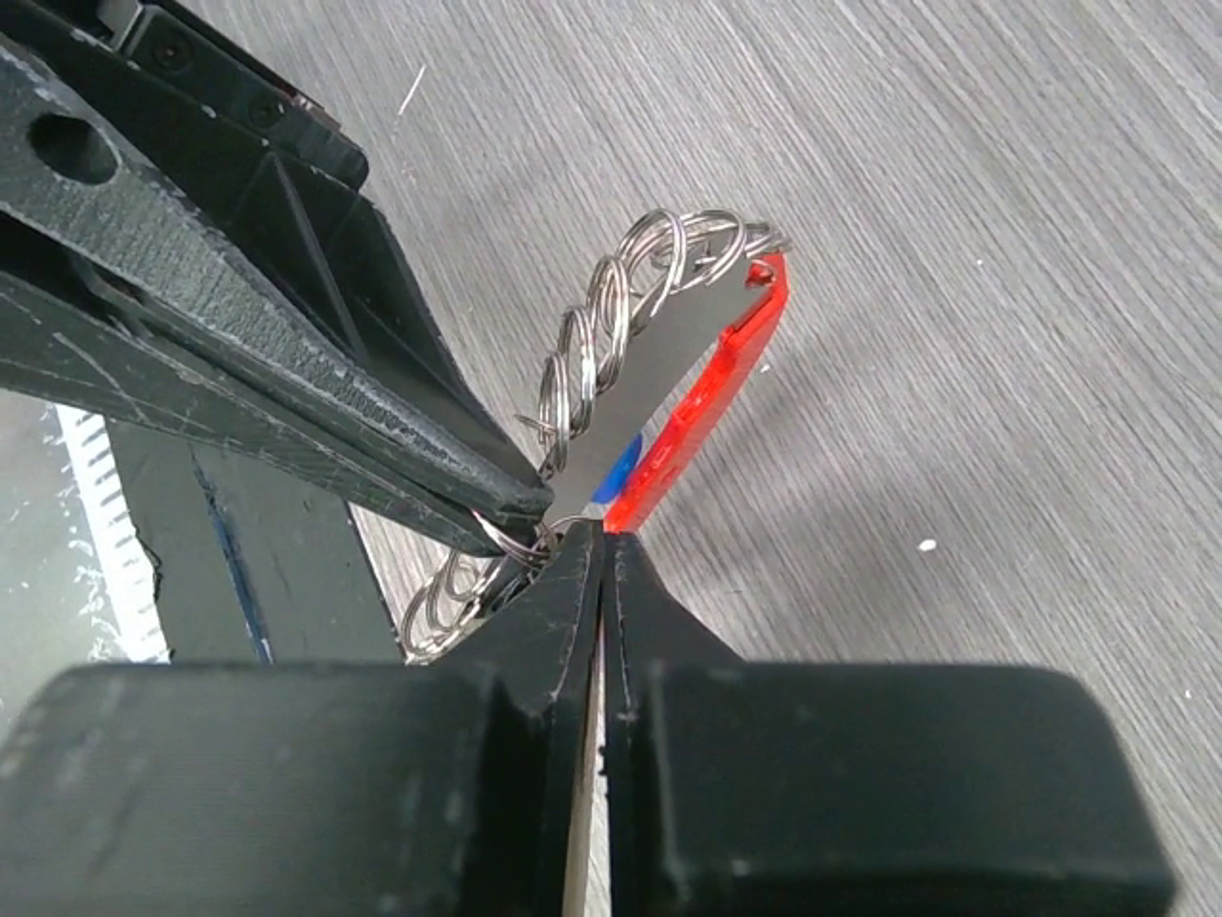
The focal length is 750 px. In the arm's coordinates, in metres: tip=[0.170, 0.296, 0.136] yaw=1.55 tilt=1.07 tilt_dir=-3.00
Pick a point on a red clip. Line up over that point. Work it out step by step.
Red clip: pixel (739, 344)
Spot straight below the gripper: (704, 566)
Gap right in the image ≈ 0.028 m
Gap up in the image ≈ 0.042 m
Image right, in the arm's axes = (cos(yaw), sin(yaw)) = (cos(1.55), sin(1.55)) = (0.021, 1.000)
Image up, in the arm's axes = (-sin(yaw), cos(yaw)) = (-1.000, 0.021)
Move = gap right · image right + gap up · image up = 0.028 · (0.021, 1.000) + 0.042 · (-1.000, 0.021) = (-0.041, 0.029) m
New position = tip + move = (0.170, 0.296) + (-0.041, 0.029) = (0.129, 0.325) m
Distance to move = √((-0.041)² + 0.029²) = 0.050 m
Lined up to begin with (within 0.02 m)? 0.050 ≥ 0.02, so no
